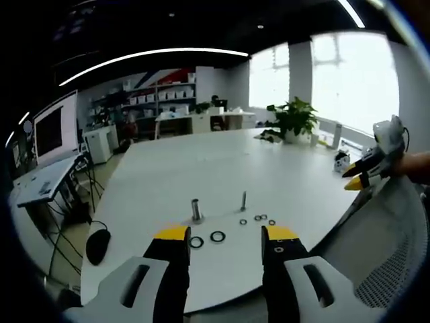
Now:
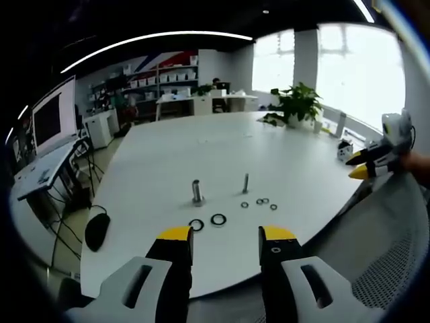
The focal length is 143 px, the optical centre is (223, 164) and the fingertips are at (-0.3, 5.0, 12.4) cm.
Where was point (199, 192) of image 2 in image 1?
[198, 210]
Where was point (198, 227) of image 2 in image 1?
[198, 244]
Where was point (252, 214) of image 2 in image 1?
[250, 230]
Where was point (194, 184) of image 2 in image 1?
[193, 202]
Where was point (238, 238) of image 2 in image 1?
[237, 254]
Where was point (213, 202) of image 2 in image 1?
[212, 220]
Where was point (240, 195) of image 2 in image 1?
[238, 212]
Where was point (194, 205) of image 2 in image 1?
[193, 223]
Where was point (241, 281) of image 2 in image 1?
[243, 294]
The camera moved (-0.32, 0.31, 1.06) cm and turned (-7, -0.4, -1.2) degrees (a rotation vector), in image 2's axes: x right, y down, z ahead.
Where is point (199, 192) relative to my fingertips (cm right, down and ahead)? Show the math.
Same point in image 1: (198, 210)
Lens distortion: small
Corrected for the turn = (198, 210) rotated by (7, 0.4, 1.2) degrees = (199, 191)
Shift in y = 191 - 192 = -1 px, too small to triangulate
Depth by eye ≈ 33.1 cm
Right of the camera = (x - centre x) · depth / focal length = (199 - 223) · 33.1 / 143 = -5.6 cm
Down from the camera = (y - centre y) · depth / focal length = (192 - 164) · 33.1 / 143 = 6.5 cm
From the fingertips = (right, down, depth) - fingertips = (-5.6, 6.5, 33.1) - (-0.3, 5.0, 12.4) = (-5.3, 1.5, 20.7) cm
Would closing now pinch that exact spot? no
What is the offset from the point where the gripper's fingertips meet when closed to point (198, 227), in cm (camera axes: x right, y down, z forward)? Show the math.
Same point in image 1: (198, 244)
Lens distortion: too large to triangulate
Depth by eye ≈ 28.8 cm
Right of the camera ≈ -5.4 cm
Down from the camera ≈ 13.9 cm
From the fingertips = (right, down, depth) - fingertips = (-5.4, 13.9, 28.8) - (-0.3, 5.0, 12.4) = (-5.1, 8.9, 16.4) cm
Would closing now pinch that exact spot? no
